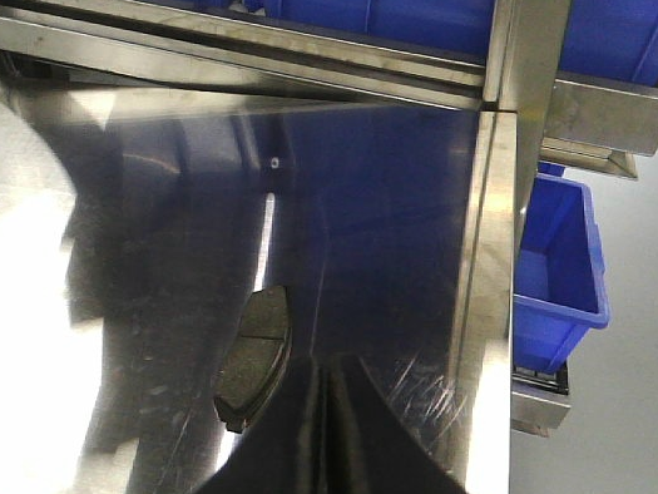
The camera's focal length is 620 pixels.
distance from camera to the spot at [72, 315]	17.3 in
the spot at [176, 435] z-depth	14.4 in
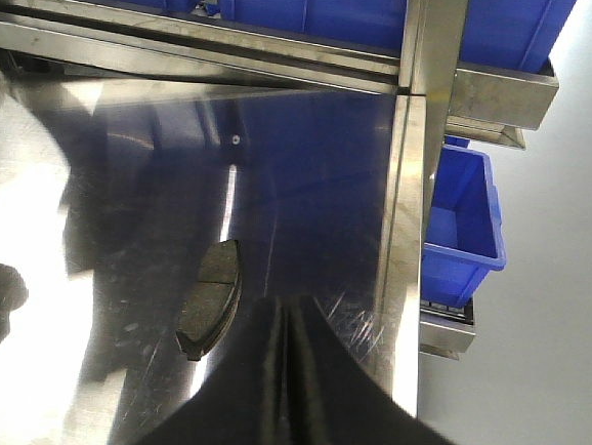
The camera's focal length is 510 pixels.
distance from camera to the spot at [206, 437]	2.5 in
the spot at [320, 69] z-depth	26.1 in
